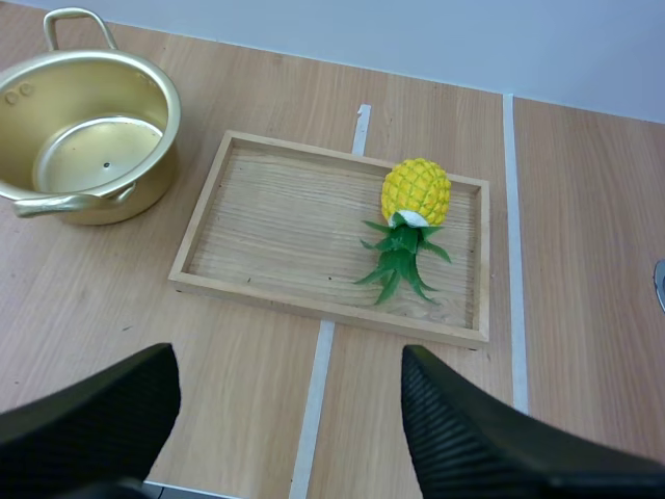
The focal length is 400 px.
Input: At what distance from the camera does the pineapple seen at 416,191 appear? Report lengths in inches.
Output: Approximately 12.8in
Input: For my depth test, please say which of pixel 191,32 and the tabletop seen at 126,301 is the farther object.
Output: Pixel 191,32
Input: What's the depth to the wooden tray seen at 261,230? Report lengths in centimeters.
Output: Approximately 36.2cm
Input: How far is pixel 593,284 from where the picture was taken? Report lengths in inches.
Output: Approximately 14.8in
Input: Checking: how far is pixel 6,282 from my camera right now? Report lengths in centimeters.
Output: Approximately 33.3cm
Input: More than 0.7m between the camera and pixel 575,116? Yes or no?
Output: No
